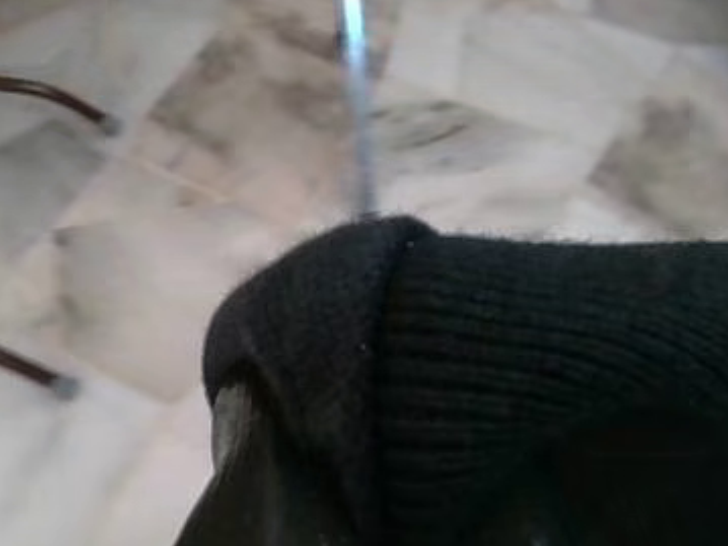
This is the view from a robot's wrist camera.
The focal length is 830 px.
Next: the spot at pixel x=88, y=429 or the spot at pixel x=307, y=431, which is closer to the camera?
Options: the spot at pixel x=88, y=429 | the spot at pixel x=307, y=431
the spot at pixel x=307, y=431
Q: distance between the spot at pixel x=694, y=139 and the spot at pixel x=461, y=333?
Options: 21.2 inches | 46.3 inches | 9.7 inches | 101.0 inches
46.3 inches
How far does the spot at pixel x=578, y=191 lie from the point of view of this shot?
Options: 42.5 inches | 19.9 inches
42.5 inches
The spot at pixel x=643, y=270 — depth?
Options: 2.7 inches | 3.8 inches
2.7 inches
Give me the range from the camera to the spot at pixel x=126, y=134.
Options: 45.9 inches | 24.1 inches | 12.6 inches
45.9 inches
